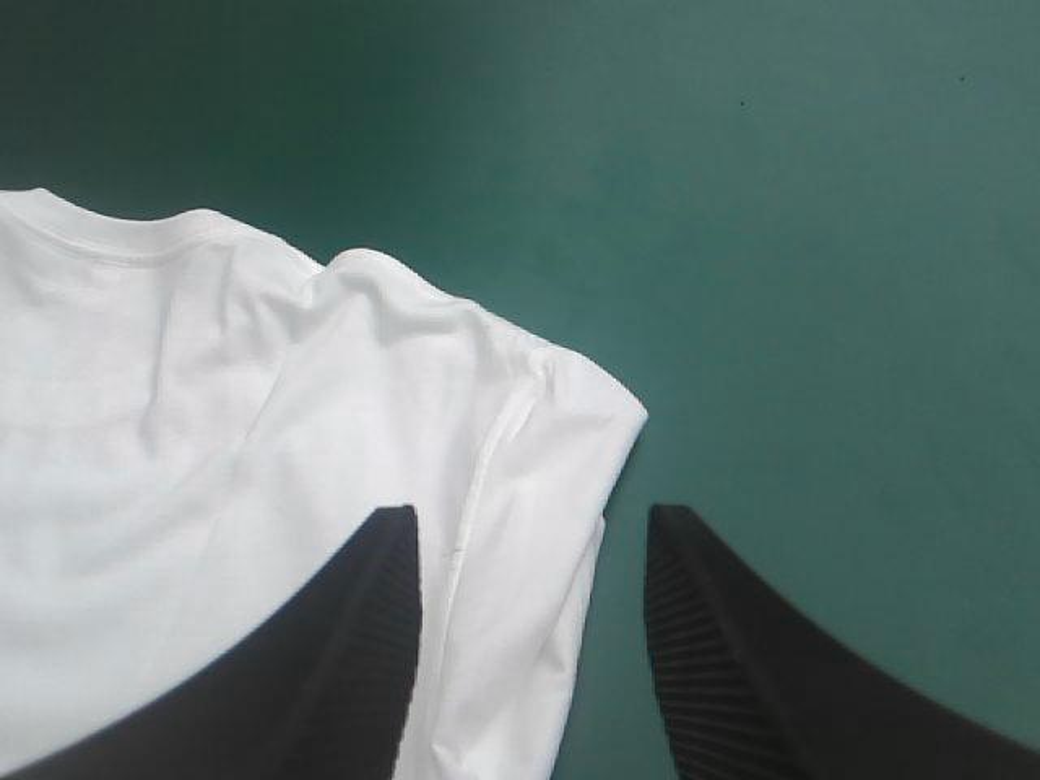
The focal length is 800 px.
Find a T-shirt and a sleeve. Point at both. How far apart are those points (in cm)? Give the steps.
T-shirt: pixel (221, 398), depth: about 36.9 cm
Sleeve: pixel (564, 431), depth: about 35.8 cm
Gap across the image: about 15.7 cm
Depth gap = 36.9 - 35.8 = 1.1 cm
Straight-line distance = sqrt(gap across the image^2 + depth gap^2) = sqrt(15.7^2 + 1.1^2) = 15.7 cm
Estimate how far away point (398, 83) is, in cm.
52.4
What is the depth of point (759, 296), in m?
0.42
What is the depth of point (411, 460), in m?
0.36
